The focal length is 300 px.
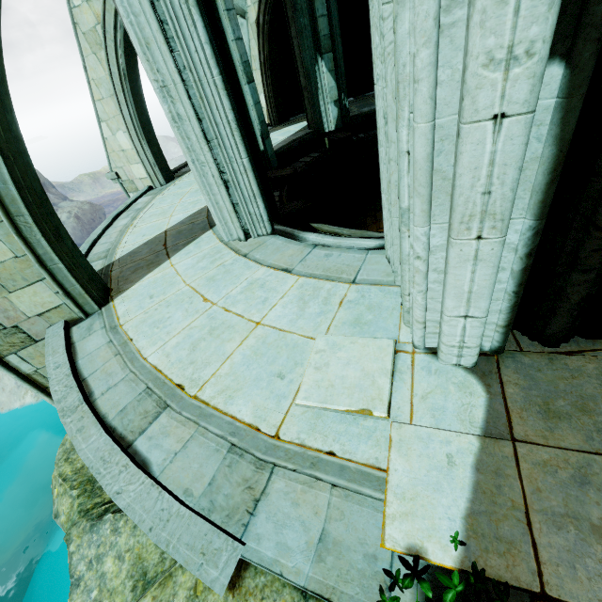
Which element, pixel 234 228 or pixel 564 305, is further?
pixel 234 228

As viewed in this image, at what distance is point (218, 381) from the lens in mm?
3074

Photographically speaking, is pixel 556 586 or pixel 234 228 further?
pixel 234 228

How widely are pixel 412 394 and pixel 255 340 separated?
5.67 feet

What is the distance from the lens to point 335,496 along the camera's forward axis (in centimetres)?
208

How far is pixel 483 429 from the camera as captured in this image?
2.17m

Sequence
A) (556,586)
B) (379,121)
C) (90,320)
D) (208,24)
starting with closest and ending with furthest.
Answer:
(556,586) < (379,121) < (208,24) < (90,320)

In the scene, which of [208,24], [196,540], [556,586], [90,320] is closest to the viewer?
[556,586]

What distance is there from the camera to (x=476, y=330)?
7.38ft

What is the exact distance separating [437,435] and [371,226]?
14.5 meters

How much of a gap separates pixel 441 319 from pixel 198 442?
229 centimetres

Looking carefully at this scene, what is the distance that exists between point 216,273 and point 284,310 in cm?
161

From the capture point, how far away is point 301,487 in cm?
217

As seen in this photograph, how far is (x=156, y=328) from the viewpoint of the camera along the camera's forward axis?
3982 millimetres

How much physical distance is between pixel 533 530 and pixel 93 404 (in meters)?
3.88

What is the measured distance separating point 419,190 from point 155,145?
31.1 ft

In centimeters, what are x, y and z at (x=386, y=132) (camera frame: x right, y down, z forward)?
(76, -150, 267)

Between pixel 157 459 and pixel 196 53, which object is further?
pixel 196 53

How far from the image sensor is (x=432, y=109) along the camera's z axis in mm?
1541

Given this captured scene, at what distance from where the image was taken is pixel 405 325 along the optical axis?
3.01 metres

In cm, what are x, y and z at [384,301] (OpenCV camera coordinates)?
(93, 1, 336)

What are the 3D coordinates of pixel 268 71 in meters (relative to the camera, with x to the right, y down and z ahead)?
(-1.16, -8.25, 10.80)

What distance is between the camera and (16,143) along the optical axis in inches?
138
